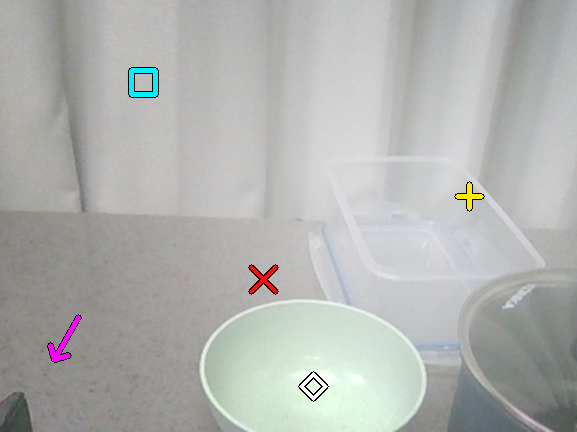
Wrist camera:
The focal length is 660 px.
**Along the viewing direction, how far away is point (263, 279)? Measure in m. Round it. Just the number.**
0.58

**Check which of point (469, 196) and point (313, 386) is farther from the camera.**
point (469, 196)

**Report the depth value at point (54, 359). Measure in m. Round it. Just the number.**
0.47

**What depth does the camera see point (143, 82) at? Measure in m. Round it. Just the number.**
0.61

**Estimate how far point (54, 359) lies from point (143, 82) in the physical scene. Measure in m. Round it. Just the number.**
0.27

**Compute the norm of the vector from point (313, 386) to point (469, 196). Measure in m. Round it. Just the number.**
0.28

